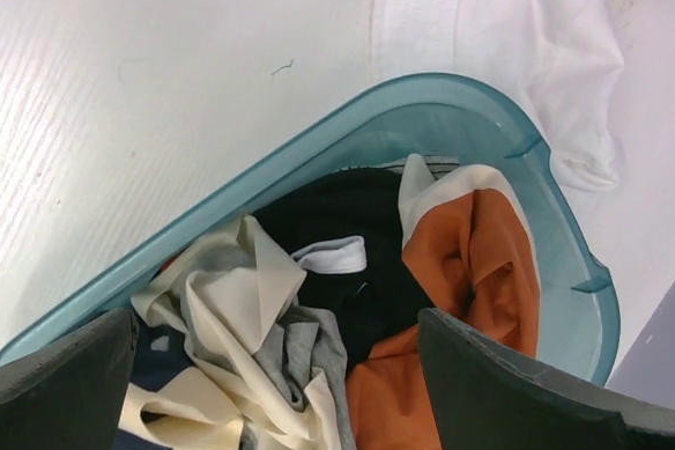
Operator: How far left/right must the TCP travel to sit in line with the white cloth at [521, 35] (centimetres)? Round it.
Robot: right by 16
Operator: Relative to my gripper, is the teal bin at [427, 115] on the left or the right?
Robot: right
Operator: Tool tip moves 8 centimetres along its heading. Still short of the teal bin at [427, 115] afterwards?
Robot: yep
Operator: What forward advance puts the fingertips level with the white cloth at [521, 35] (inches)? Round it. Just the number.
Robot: 9
